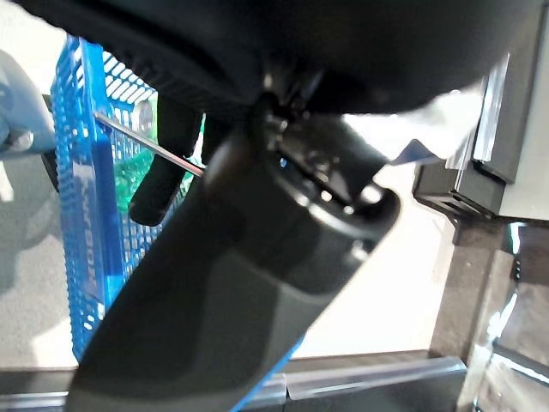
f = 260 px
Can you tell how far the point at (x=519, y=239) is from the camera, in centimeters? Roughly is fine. 109cm
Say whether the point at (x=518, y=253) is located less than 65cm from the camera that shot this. no
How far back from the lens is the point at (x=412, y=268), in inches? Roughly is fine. 40in
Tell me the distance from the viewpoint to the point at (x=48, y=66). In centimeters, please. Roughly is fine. 44cm
